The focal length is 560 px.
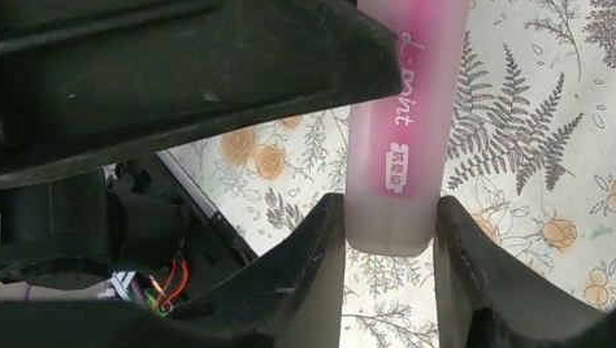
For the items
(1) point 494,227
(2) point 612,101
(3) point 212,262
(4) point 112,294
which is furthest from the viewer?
(4) point 112,294

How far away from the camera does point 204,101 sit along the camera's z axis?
0.11 metres

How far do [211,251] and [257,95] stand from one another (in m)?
0.37

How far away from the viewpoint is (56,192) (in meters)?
0.39

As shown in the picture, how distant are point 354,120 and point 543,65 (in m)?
0.24

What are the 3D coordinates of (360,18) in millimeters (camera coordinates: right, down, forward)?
(10, -28, 101)

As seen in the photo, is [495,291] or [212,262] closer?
[495,291]

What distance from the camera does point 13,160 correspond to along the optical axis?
0.368ft

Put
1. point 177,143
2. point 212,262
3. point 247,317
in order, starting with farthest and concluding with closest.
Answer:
point 212,262 > point 177,143 > point 247,317

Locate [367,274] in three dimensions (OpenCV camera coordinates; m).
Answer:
(0.041, 0.068, 0.383)

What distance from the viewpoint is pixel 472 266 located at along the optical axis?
0.09 m

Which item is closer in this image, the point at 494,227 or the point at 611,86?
the point at 611,86

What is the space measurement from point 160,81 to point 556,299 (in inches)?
3.11

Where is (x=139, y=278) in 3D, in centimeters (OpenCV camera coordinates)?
(-14.3, 8.9, 51.9)

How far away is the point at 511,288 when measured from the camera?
0.270 feet

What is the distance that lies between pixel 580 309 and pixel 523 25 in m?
0.30

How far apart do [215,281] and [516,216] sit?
242 mm

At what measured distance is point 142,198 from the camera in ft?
1.53

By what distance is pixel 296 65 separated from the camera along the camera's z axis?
105 mm

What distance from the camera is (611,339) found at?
0.03m

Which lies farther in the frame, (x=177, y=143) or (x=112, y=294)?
(x=112, y=294)

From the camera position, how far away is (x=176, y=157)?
516 mm

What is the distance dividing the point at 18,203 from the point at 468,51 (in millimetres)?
300
